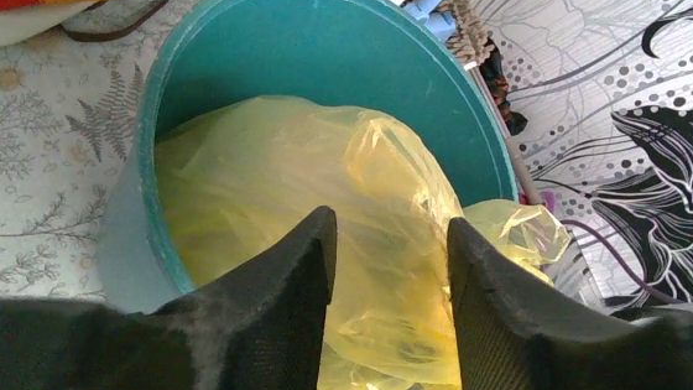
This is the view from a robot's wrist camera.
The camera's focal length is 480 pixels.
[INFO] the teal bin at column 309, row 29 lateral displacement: 59 millimeters to the left
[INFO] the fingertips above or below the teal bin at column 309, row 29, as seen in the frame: below
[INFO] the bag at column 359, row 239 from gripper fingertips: 30 millimeters
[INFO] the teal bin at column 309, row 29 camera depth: 319 millimeters
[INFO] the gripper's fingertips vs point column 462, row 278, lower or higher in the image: higher
